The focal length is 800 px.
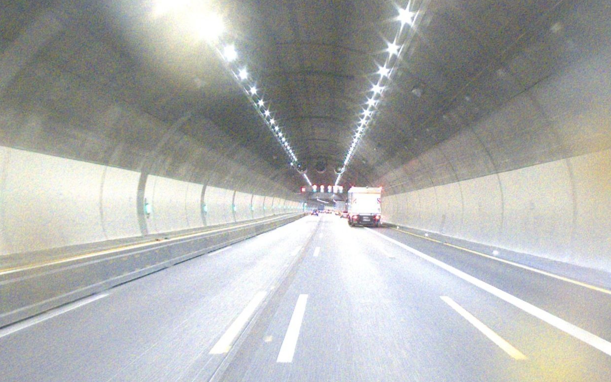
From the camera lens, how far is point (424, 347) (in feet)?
29.0

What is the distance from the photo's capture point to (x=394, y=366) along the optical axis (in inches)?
305

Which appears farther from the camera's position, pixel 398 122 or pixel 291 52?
pixel 398 122

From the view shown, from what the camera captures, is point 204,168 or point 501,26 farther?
point 204,168

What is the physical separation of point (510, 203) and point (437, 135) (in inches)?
400

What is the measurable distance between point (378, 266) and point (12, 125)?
438 inches

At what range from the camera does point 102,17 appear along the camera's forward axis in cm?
2256

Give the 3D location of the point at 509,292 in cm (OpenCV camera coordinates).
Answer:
(386, 183, 1492)

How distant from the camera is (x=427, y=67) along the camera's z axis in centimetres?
3072

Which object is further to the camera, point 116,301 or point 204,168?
point 204,168

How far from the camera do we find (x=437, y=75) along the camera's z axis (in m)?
30.9

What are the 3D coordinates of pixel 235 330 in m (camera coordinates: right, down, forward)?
(-0.87, 1.66, 9.96)

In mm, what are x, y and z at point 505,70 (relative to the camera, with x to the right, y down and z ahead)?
(6050, -3474, 23978)

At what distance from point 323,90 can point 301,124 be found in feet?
61.9

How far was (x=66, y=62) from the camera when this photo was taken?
77.2 ft

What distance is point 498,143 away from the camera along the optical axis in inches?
1219

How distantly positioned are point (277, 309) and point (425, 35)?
16.7 meters

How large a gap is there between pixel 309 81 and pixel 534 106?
70.1 feet

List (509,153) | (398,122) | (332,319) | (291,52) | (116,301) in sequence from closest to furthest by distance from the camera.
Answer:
(332,319) → (116,301) → (509,153) → (291,52) → (398,122)

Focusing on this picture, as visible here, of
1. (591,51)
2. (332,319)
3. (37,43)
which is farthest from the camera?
(37,43)

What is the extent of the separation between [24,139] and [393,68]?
15.2 m

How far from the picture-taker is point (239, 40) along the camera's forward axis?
3174cm

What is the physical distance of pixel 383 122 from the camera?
51.9 m
